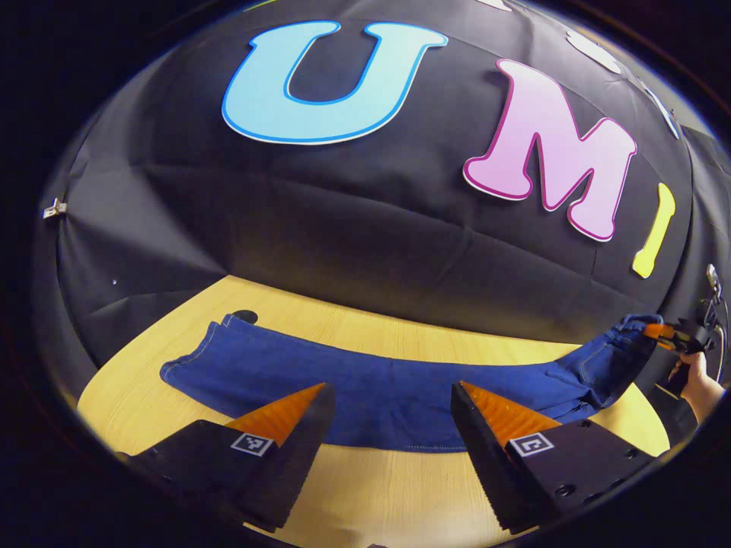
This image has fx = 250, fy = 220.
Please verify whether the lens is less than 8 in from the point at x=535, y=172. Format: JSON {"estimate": false}
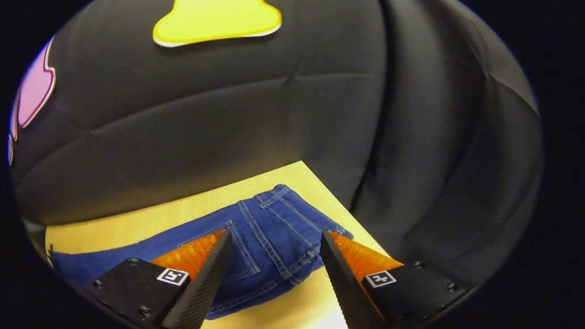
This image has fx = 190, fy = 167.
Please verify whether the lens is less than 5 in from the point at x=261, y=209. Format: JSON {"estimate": false}
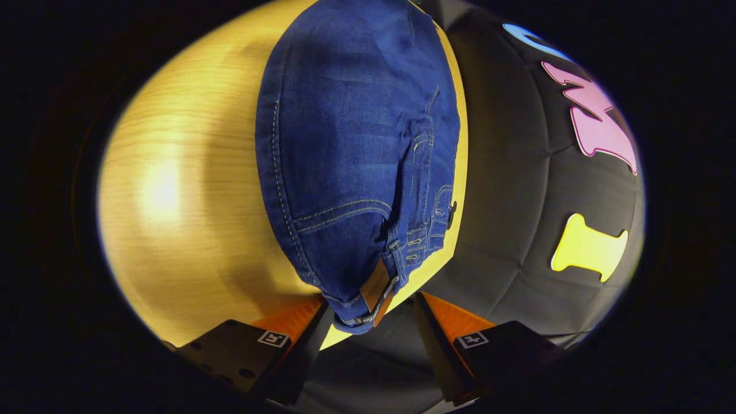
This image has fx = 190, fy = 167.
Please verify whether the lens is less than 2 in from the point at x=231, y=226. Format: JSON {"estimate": false}
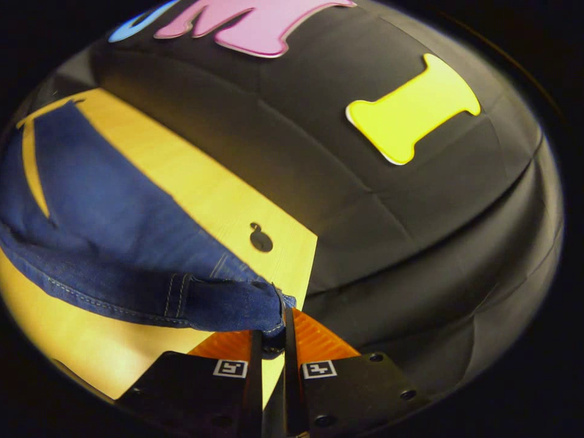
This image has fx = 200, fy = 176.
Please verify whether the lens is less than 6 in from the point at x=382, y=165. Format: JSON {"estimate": false}
